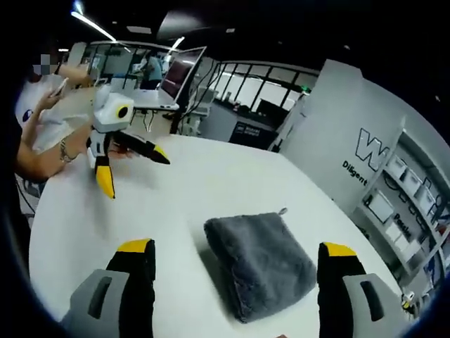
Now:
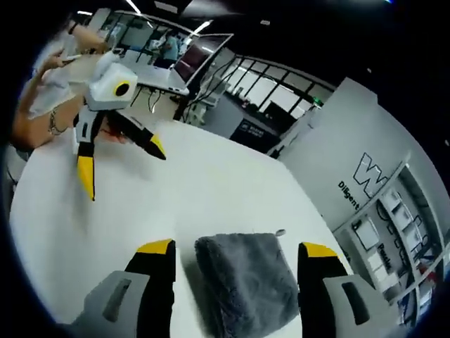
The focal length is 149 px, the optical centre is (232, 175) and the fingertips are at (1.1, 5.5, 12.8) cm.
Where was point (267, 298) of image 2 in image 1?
[278, 270]
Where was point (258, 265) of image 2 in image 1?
[265, 241]
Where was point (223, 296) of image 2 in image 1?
[234, 268]
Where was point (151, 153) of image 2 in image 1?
[156, 160]
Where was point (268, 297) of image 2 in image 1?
[279, 269]
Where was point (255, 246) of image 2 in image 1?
[260, 225]
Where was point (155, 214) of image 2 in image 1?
[167, 212]
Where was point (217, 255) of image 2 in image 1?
[224, 233]
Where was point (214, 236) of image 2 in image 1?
[219, 218]
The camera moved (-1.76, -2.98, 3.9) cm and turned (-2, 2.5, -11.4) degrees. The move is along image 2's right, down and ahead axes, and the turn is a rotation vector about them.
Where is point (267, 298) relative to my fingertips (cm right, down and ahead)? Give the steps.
In image 1: (278, 270)
Lens distortion: too large to triangulate
Depth ≈ 16.3 cm
Right of the camera ≈ 5.3 cm
Down from the camera ≈ 18.7 cm
Offset = (right, down, depth) - fingertips = (5.3, 18.7, 16.3) - (1.1, 5.5, 12.8) = (4.2, 13.2, 3.5) cm
Would the fingertips close on that exact spot? no
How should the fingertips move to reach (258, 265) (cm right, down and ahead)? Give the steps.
In image 1: (265, 241)
Lens distortion: too large to triangulate
Depth ≈ 20.3 cm
Right of the camera ≈ 4.1 cm
Down from the camera ≈ 14.4 cm
Offset = (right, down, depth) - fingertips = (4.1, 14.4, 20.3) - (1.1, 5.5, 12.8) = (3.0, 8.9, 7.5) cm
Would the fingertips close on that exact spot? no
